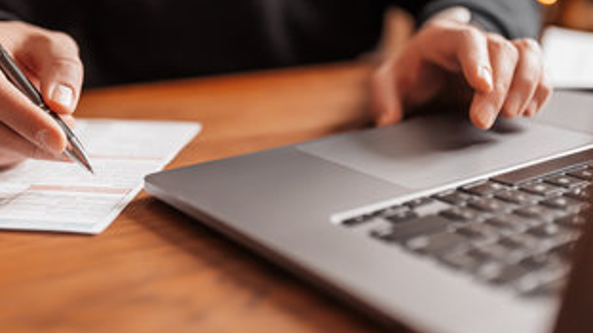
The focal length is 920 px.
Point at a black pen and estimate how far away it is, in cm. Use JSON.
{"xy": [10, 67], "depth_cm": 60.5}
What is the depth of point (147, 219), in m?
0.57
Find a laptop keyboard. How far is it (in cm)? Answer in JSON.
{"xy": [497, 227], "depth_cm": 47.8}
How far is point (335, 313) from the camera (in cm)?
46.5
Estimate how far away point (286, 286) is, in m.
0.49
